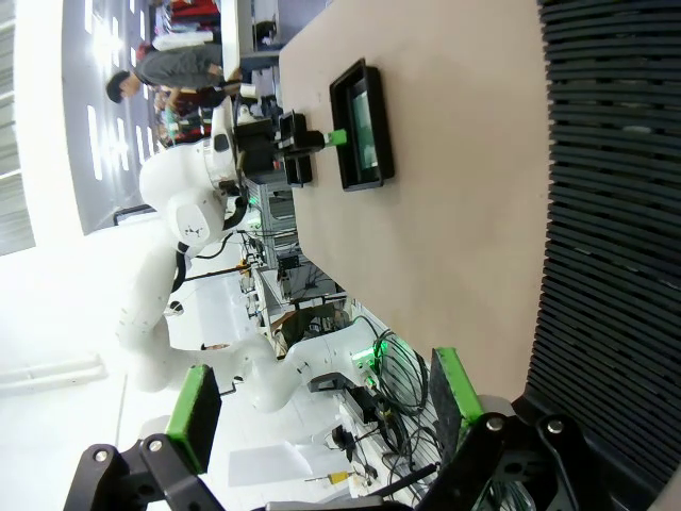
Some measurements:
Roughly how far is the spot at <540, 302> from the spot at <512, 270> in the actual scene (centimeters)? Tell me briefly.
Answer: That's roughly 5.9 cm.
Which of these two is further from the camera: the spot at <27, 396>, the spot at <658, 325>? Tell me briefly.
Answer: The spot at <27, 396> lies farther out.
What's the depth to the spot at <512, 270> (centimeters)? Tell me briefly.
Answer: The depth is 36.1 cm.
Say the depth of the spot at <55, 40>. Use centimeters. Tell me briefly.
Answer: It's roughly 275.0 cm from the lens.
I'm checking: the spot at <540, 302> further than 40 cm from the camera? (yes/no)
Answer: No.
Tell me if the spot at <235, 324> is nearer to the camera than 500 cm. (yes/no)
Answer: Yes.
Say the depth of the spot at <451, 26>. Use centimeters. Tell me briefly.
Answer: It's 35.0 cm away.
